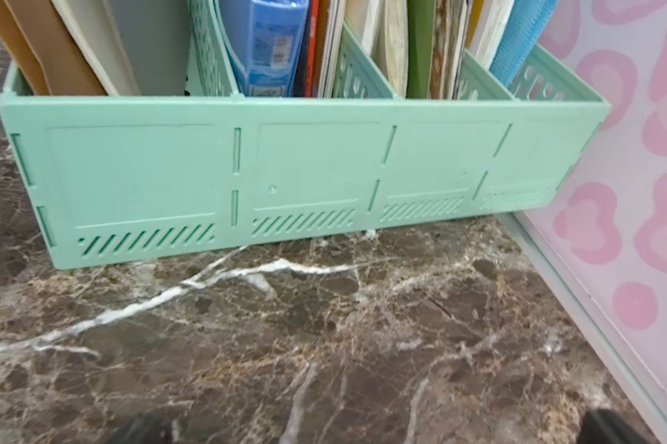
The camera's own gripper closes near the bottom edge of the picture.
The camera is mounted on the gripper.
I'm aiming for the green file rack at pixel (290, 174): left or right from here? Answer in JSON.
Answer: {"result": "left"}
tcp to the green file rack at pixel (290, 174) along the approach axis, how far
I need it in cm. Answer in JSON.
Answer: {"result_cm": 14.0}
